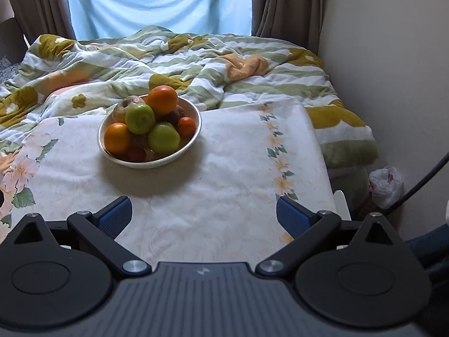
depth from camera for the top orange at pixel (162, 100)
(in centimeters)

38.4

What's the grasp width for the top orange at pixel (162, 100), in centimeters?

5.0

